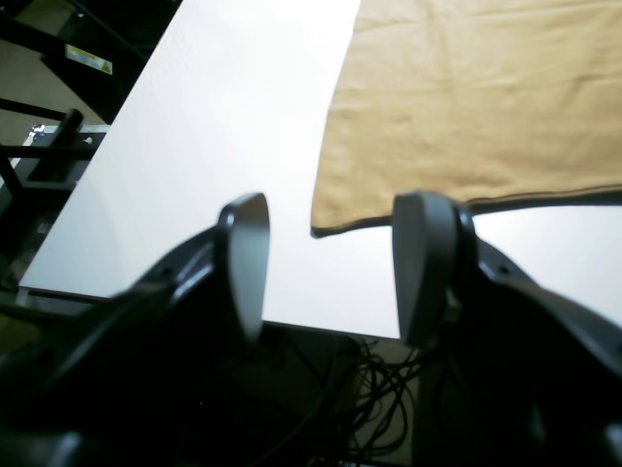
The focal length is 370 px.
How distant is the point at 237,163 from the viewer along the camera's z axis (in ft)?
0.994

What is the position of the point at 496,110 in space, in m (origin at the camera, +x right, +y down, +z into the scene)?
(0.132, -0.087, 0.255)

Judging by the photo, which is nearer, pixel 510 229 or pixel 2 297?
pixel 510 229

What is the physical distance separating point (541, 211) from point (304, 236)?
149mm

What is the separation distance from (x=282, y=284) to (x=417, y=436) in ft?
2.238

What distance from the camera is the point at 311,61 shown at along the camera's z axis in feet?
1.110

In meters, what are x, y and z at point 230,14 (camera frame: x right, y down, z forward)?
(-0.086, -0.239, 0.416)

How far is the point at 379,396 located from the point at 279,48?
0.713 meters

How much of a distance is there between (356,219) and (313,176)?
0.053 meters

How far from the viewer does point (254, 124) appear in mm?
319

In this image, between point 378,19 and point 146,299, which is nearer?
point 146,299

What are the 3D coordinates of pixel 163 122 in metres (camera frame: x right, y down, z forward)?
(-0.134, -0.102, 0.354)

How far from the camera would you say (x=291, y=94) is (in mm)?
324

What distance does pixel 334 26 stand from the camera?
35.4cm

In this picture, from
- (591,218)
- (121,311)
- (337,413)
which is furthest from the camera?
(337,413)

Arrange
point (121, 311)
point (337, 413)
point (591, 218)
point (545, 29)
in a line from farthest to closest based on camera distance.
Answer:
point (337, 413)
point (545, 29)
point (591, 218)
point (121, 311)

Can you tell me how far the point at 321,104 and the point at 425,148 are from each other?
100mm

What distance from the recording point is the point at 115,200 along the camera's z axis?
321mm

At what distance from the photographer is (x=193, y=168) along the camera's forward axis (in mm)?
315

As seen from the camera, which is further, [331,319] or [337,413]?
[337,413]

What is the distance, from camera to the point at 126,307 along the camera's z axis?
7.4 cm

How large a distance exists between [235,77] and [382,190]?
0.200 m

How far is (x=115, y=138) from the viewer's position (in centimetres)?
36.2
